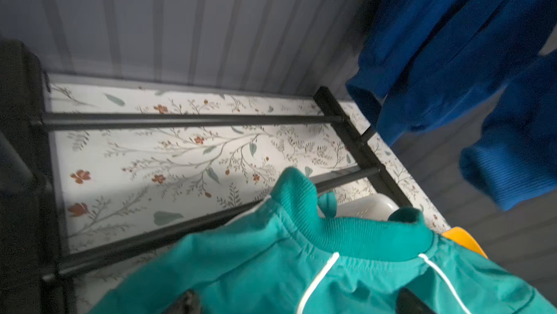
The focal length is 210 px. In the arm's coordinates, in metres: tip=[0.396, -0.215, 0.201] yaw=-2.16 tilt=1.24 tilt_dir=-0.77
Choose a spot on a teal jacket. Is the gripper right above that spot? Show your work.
Teal jacket: at (251, 265)
Where the gripper would land: (268, 313)
Error right in the picture ≈ -0.014 m
Error up in the picture ≈ 0.022 m
Picture right, in the arm's axes = (cos(yaw), sin(yaw)) = (cos(-2.16), sin(-2.16)) = (-0.556, -0.831)
Picture up, in the arm's axes = (-sin(yaw), cos(yaw)) = (0.831, -0.556)
Move = error right * picture right + error up * picture up = -0.014 * (-0.556, -0.831) + 0.022 * (0.831, -0.556) = (0.026, -0.001) m
Target = tip + move = (0.396, -0.215) + (0.026, -0.001) = (0.422, -0.216) m
Length of the move = sqrt(0.026^2 + (-0.001)^2) = 0.026 m
Lined up (within 0.02 m)? 0.026 >= 0.02, so no
